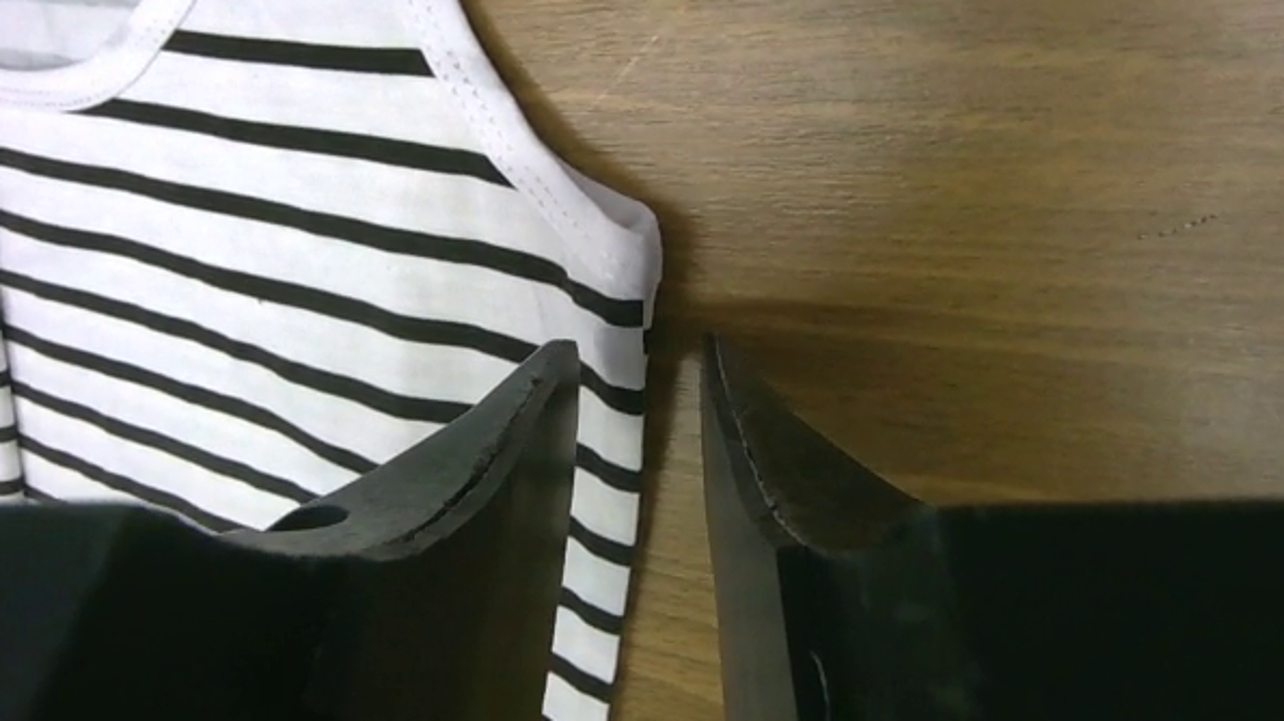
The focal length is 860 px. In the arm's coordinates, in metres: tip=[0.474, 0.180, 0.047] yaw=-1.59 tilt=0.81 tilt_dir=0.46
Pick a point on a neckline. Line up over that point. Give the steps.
Neckline: pixel (85, 83)
Going straight down, the gripper lands at: (650, 347)
Offset right in the picture ≈ -0.155 m
Offset up in the picture ≈ 0.051 m
Picture right, in the arm's axes = (cos(yaw), sin(yaw)) = (cos(-1.59), sin(-1.59)) = (-0.019, -1.000)
Picture up, in the arm's axes = (-sin(yaw), cos(yaw)) = (1.000, -0.019)
Move = offset right · picture right + offset up · picture up = -0.155 · (-0.019, -1.000) + 0.051 · (1.000, -0.019) = (0.054, 0.154) m
Goal = tip + move = (0.474, 0.180) + (0.054, 0.154) = (0.528, 0.334) m
Distance to move = √(0.054² + 0.154²) = 0.163 m
Lined up already (within 0.02 m)? 0.163 ≥ 0.02, so no
